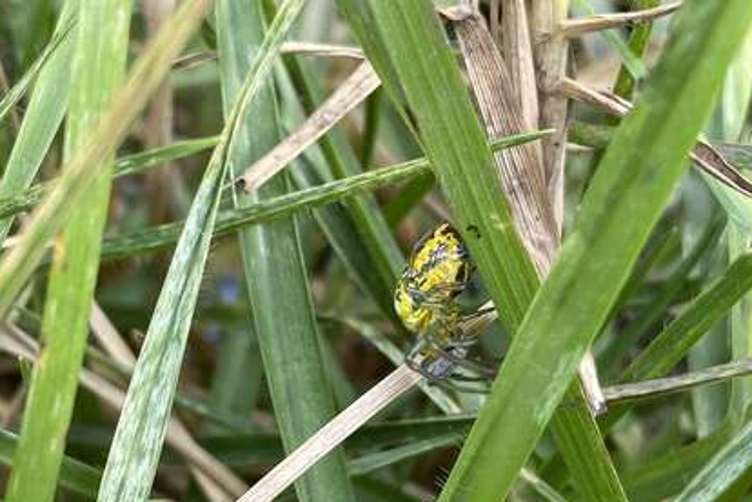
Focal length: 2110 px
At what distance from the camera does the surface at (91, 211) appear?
0.140 m

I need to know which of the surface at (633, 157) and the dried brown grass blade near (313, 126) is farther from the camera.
the dried brown grass blade near (313, 126)

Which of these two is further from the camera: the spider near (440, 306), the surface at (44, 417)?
the spider near (440, 306)

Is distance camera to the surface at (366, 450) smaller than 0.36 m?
yes

